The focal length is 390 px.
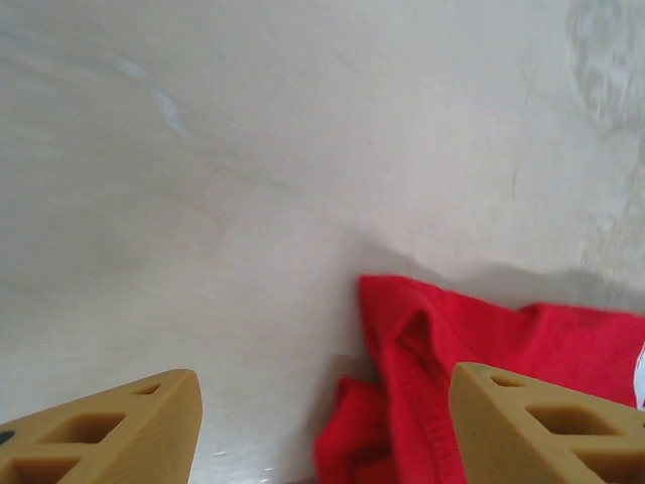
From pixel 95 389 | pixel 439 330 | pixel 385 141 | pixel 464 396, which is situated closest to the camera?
pixel 464 396

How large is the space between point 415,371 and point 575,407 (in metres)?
0.077

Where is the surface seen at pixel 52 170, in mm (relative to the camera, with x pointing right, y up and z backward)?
(-79, 20, -115)

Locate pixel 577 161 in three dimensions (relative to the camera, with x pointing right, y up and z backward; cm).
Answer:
(14.7, 4.4, -22.0)

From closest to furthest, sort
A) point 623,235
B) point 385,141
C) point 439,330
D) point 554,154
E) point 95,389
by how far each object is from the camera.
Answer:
point 95,389
point 439,330
point 385,141
point 554,154
point 623,235

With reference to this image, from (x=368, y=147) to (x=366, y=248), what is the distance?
41mm

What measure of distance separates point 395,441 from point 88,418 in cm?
10.1

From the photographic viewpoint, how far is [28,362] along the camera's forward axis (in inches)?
4.48

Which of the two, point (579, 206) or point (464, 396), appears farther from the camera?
point (579, 206)

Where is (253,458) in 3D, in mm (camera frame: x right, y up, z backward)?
(-24, -81, -144)

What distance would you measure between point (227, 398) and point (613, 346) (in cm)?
20.5

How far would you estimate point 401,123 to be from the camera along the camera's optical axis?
16.8 centimetres

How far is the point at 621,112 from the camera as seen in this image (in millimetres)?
237

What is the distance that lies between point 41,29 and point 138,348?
10.0cm

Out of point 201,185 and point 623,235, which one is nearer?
point 201,185

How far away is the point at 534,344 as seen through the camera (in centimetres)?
17.6

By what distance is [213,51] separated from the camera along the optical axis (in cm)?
13.4

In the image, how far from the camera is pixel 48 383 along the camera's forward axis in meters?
0.116

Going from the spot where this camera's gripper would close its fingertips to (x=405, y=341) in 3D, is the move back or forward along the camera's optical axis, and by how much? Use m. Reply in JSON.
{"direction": "forward", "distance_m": 0.052}

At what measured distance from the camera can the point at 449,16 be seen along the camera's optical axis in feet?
0.583

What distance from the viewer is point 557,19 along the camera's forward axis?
0.210 m

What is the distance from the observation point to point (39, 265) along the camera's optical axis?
0.114 meters

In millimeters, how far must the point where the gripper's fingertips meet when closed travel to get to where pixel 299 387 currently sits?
62

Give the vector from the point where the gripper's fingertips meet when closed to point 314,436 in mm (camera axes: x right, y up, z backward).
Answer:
(-2, -43, -61)

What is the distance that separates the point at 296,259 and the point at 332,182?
0.033 meters

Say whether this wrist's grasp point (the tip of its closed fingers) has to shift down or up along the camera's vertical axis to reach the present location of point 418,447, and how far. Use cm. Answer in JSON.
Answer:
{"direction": "down", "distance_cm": 3.8}

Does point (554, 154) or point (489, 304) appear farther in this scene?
point (554, 154)
